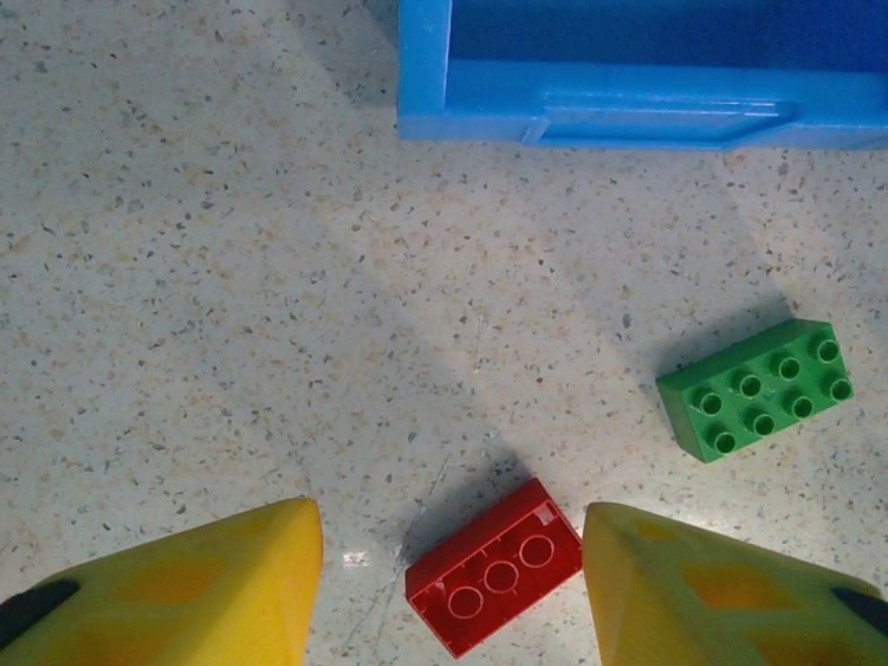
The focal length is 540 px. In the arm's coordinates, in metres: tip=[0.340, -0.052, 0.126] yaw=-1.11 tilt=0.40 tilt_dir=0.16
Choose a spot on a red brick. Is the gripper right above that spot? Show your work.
Red brick: at (496, 566)
Where the gripper would land: (416, 394)
Error right in the picture ≈ 0.028 m
Error up in the picture ≈ -0.061 m
Picture right, in the arm's axes = (cos(yaw), sin(yaw)) = (cos(-1.11), sin(-1.11)) = (0.445, -0.896)
Picture up, in the arm's axes = (-sin(yaw), cos(yaw)) = (0.896, 0.445)
Move = error right × picture right + error up × picture up = 0.028 × (0.445, -0.896) + (-0.061) × (0.896, 0.445) = (-0.042, -0.052) m
Target = tip + move = (0.340, -0.052) + (-0.042, -0.052) = (0.298, -0.104) m
Length of the move = √((-0.042)² + (-0.052)²) = 0.067 m
Lined up (within 0.02 m)? 0.067 ≥ 0.02, so no
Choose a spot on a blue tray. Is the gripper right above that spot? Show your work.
Blue tray: at (625, 111)
Where the gripper would land: (416, 394)
Error right in the picture ≈ 0.056 m
Error up in the picture ≈ 0.090 m
Picture right, in the arm's axes = (cos(yaw), sin(yaw)) = (cos(-1.11), sin(-1.11)) = (0.445, -0.896)
Picture up, in the arm's axes = (-sin(yaw), cos(yaw)) = (0.896, 0.445)
Move = error right × picture right + error up × picture up = 0.056 × (0.445, -0.896) + 0.090 × (0.896, 0.445) = (0.106, -0.010) m
Target = tip + move = (0.340, -0.052) + (0.106, -0.010) = (0.446, -0.062) m
Length of the move = √(0.106² + (-0.010)²) = 0.106 m
Lined up (within 0.02 m)? 0.106 ≥ 0.02, so no
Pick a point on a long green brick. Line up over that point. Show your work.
Long green brick: at (756, 387)
Where the gripper would land: (416, 394)
Error right in the picture ≈ 0.124 m
Error up in the picture ≈ 0.004 m
Picture right, in the arm's axes = (cos(yaw), sin(yaw)) = (cos(-1.11), sin(-1.11)) = (0.445, -0.896)
Picture up, in the arm's axes = (-sin(yaw), cos(yaw)) = (0.896, 0.445)
Move = error right × picture right + error up × picture up = 0.124 × (0.445, -0.896) + 0.004 × (0.896, 0.445) = (0.059, -0.109) m
Target = tip + move = (0.340, -0.052) + (0.059, -0.109) = (0.399, -0.161) m
Length of the move = √(0.059² + (-0.109)²) = 0.124 m
Lined up before moving (within 0.02 m)? 0.124 ≥ 0.02, so no
